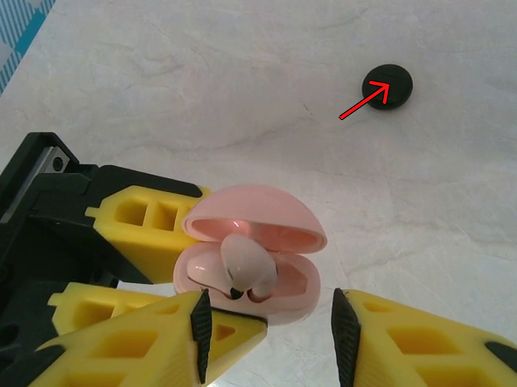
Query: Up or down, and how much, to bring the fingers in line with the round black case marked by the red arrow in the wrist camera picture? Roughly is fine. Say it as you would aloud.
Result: Four millimetres up
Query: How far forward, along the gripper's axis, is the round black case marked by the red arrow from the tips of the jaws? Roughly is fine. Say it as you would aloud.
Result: Two hundred eighty-four millimetres
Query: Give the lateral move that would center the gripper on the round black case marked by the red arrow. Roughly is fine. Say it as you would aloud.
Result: One hundred twenty-one millimetres to the right
